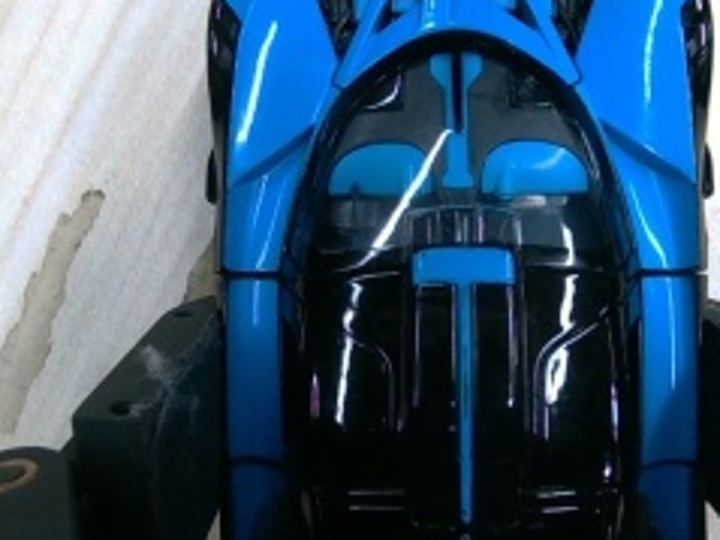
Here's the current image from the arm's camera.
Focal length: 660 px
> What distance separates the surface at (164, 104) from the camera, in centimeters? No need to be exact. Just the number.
12
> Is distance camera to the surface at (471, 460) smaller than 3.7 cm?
No
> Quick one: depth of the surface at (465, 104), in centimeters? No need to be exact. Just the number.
7
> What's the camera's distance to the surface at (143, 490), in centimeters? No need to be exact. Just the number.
6
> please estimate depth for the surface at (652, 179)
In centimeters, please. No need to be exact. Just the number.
7
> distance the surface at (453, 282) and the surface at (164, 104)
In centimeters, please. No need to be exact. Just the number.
7
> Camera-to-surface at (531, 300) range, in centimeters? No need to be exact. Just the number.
7
